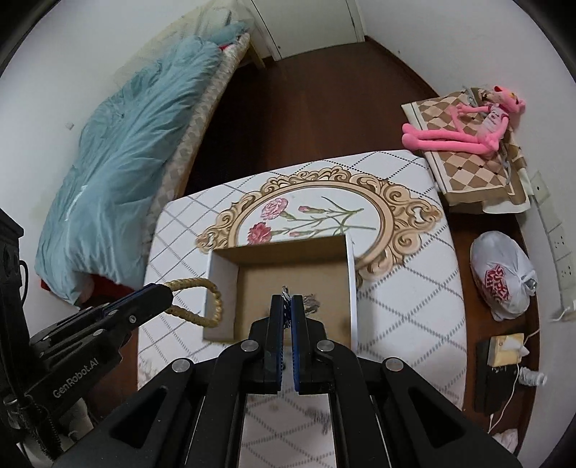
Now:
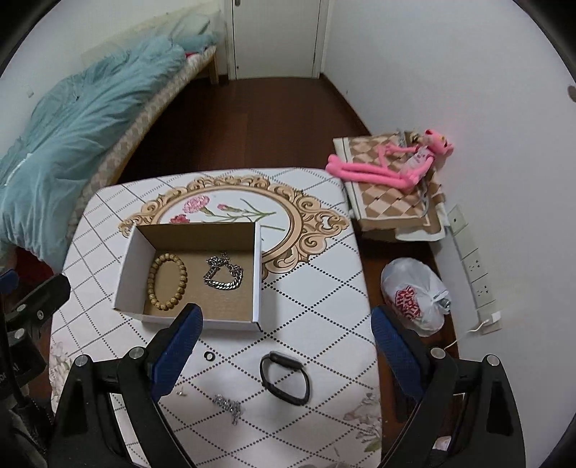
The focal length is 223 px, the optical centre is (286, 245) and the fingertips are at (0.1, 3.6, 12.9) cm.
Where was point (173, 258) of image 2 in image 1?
[259, 274]
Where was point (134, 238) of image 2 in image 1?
[213, 261]
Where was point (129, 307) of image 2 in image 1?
[218, 331]
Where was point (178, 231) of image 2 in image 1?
[260, 249]
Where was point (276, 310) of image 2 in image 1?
[373, 321]
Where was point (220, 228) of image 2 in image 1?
[307, 242]
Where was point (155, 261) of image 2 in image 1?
[240, 280]
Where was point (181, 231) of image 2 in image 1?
[263, 249]
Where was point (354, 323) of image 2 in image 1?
[449, 329]
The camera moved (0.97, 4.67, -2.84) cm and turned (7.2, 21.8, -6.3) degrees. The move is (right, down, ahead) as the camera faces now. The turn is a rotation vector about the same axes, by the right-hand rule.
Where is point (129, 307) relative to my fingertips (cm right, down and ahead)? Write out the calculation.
Same point in image 1: (218, 331)
Lens distortion: too large to triangulate
Depth ≈ 23.0 cm
Right of the camera ≈ -20.7 cm
Down from the camera ≈ 8.2 cm
Offset = (right, down, depth) − fingertips = (-20.7, 8.2, 23.0) − (0.1, 3.6, 12.9) = (-20.8, 4.6, 10.1) cm
Between the fingers? no
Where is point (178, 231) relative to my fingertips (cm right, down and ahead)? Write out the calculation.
Same point in image 1: (260, 249)
Lens distortion: small
With the camera's turn undone = (260, 249) rotated by (-7.2, -21.8, 6.3) degrees = (162, 271)
Shift in y = 271 − 231 = 40 px
Pixels from centre = 271 − 245 = 26 px
Depth = (focal length × move down − pixels from centre × move ahead) ÷ shift = (223 × 4.67 − 26 × (-2.84)) ÷ 40 = (1041.41 − (-73.84)) ÷ 40 = 1115.25 ÷ 40 = 27.9 cm
Right of the camera ≈ -15.0 cm
Down from the camera ≈ -1.8 cm
Offset = (right, down, depth) − fingertips = (-15.0, -1.8, 27.9) − (0.1, 3.6, 12.9) = (-15.1, -5.4, 15.0) cm
Between the fingers? no
